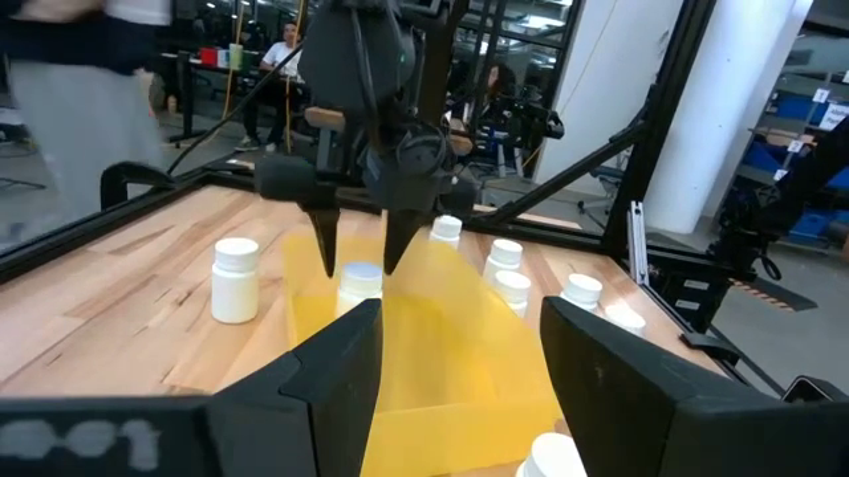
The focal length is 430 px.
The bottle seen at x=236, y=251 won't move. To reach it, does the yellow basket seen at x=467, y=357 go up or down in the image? up
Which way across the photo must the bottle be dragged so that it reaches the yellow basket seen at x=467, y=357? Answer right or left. right
